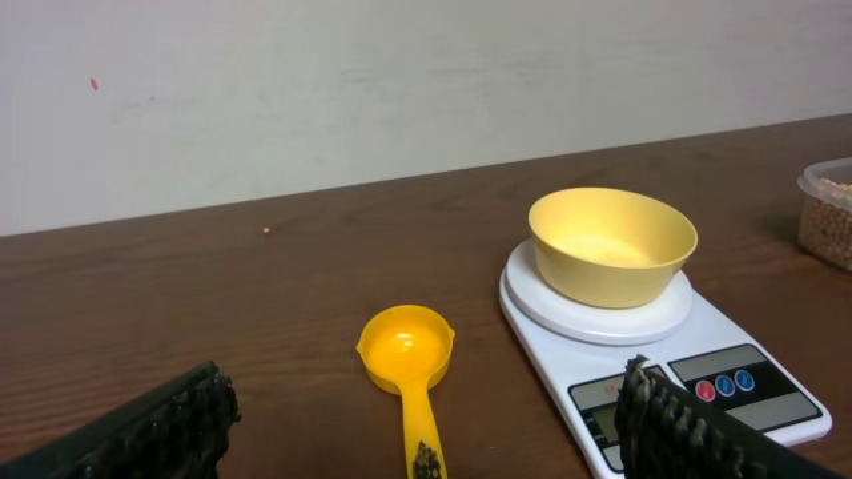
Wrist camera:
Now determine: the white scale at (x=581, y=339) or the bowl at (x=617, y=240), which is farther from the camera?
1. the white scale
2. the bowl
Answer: 2.
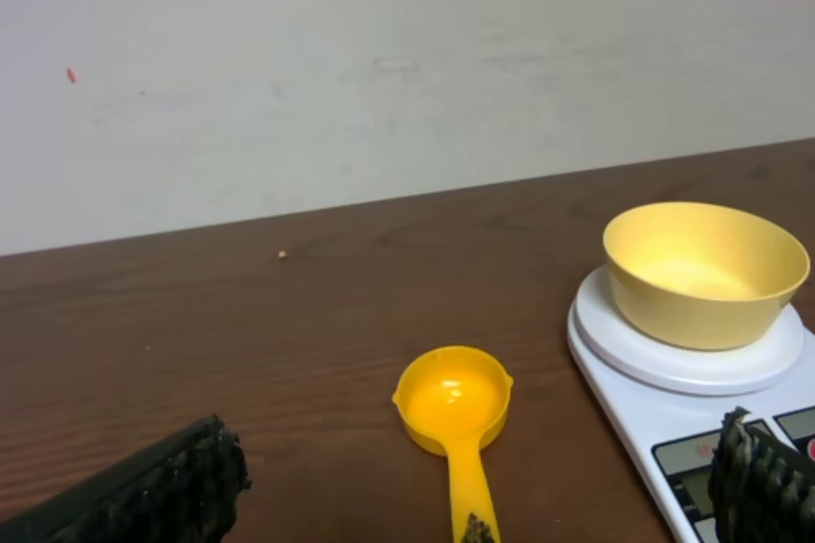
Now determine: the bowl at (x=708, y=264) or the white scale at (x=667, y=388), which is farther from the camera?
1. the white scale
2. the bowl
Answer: 2.
